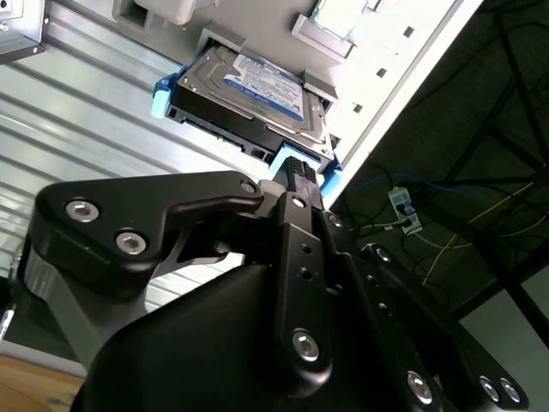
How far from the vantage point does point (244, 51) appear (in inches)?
11.58

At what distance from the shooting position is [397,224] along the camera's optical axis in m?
1.41

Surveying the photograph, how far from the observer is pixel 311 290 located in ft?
0.26

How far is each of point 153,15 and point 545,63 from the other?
50.34 inches

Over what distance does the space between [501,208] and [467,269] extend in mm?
337

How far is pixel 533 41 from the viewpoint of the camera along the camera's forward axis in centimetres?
103.0

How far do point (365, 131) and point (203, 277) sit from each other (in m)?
0.30

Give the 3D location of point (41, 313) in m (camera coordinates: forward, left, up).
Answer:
(0.080, 0.055, -0.026)

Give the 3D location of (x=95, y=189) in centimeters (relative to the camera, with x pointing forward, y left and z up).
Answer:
(7.9, 4.2, 0.4)

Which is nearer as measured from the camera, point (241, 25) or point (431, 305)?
point (431, 305)

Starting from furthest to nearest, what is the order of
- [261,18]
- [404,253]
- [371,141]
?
[404,253] > [371,141] > [261,18]

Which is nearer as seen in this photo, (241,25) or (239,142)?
(239,142)

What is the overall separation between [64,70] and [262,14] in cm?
20.4

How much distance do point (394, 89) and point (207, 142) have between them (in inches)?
7.92

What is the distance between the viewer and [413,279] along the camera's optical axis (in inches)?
4.50

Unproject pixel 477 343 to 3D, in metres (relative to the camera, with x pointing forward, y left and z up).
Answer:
(0.095, -0.058, -0.040)

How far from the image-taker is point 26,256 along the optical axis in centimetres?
7.4

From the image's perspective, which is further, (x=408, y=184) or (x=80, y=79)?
(x=408, y=184)

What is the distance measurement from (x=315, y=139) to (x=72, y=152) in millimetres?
308

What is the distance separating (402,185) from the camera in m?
1.32

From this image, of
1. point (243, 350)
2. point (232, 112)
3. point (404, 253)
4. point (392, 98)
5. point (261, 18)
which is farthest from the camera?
point (404, 253)

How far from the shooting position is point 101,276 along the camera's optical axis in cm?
6.8

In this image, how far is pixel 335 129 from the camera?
358mm
